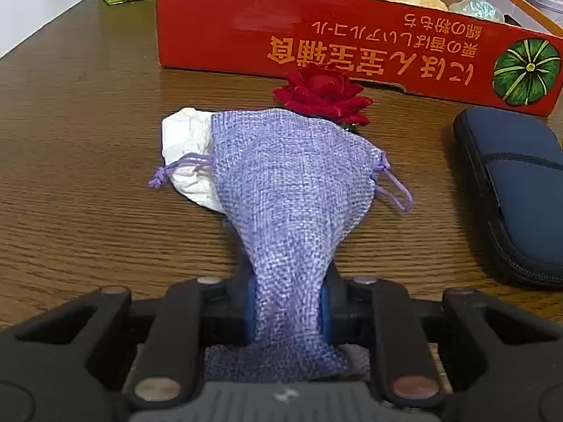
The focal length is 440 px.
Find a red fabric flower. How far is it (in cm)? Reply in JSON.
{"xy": [315, 91], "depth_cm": 24.9}
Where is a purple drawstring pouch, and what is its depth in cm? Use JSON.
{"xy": [295, 181], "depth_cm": 15.6}
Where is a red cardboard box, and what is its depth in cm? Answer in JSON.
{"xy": [239, 9], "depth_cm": 29.0}
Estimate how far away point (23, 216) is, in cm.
18.3
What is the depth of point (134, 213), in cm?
19.4
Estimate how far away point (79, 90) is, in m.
0.291
